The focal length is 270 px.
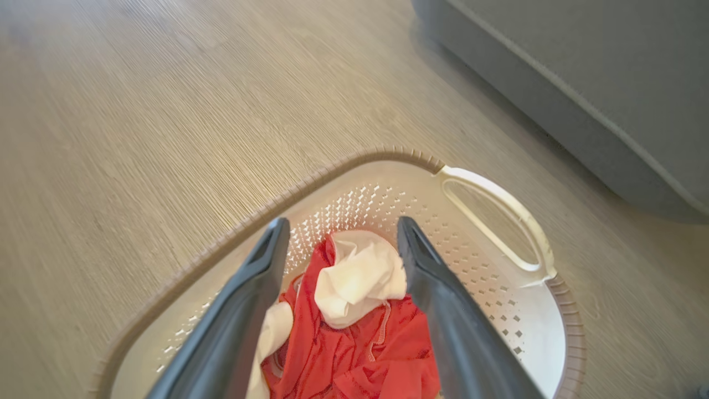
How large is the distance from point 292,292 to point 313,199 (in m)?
0.12

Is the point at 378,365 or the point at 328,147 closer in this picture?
the point at 378,365

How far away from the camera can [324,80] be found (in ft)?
1.44

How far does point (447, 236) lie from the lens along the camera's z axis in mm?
256

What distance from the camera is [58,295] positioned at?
11.23 inches

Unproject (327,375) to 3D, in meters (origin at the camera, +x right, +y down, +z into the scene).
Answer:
(-0.023, 0.173, 0.251)

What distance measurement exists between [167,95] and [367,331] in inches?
16.62

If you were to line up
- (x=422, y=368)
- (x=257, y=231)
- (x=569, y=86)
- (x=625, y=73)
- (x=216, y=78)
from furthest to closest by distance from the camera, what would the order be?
(x=216, y=78)
(x=569, y=86)
(x=625, y=73)
(x=422, y=368)
(x=257, y=231)

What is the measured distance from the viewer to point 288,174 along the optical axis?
36.9cm

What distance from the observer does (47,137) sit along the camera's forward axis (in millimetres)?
347

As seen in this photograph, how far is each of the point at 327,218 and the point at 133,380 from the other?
0.573ft

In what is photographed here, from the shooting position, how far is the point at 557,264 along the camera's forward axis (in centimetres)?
36.6

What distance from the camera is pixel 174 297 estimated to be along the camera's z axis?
0.16 metres

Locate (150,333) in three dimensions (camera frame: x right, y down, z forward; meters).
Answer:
(-0.122, 0.087, 0.160)

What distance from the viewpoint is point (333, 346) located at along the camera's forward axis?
26.1cm

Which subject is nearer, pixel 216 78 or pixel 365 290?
pixel 365 290

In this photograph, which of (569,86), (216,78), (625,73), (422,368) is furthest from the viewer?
(216,78)

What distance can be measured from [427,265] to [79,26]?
0.65 m

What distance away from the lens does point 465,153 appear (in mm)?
420

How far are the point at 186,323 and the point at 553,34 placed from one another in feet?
1.49

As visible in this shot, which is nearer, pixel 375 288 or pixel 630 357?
pixel 375 288

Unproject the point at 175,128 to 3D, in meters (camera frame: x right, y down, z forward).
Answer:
(-0.246, -0.087, 0.375)

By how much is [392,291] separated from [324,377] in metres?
0.10
